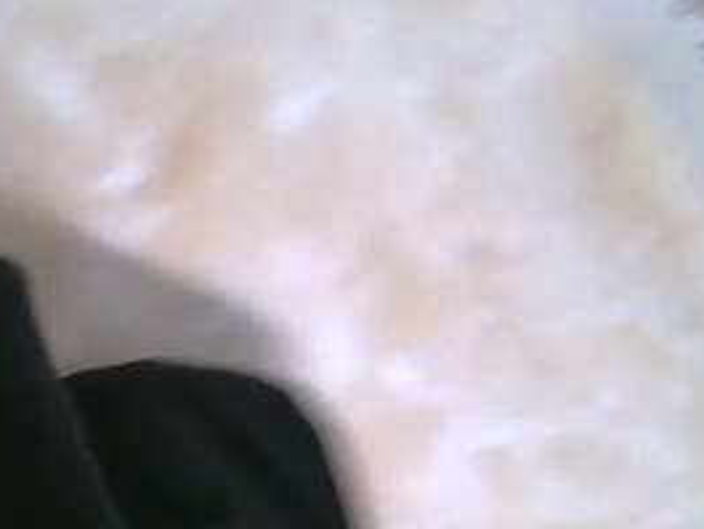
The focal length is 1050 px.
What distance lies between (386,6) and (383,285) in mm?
86

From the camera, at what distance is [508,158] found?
381 millimetres

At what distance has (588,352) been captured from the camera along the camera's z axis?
0.413 m

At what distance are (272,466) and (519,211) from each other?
151 millimetres

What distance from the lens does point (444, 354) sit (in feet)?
1.149

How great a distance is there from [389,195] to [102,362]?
11.9cm

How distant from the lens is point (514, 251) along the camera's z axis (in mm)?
381

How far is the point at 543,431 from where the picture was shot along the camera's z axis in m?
0.388

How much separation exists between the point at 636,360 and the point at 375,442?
0.512 ft

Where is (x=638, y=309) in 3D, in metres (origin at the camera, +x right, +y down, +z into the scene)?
(0.112, 0.019, 0.441)

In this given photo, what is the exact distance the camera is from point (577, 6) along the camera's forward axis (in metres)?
0.418

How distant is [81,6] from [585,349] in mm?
238

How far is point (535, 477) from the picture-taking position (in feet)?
1.259

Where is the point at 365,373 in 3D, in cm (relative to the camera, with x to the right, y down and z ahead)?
(0.4, 3.3, 32.1)

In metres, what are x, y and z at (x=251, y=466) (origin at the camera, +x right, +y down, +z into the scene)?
(-0.027, 0.053, 0.274)

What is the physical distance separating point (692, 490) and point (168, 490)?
291 mm

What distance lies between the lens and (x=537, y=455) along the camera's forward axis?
386 mm

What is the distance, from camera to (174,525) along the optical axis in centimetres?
25.3
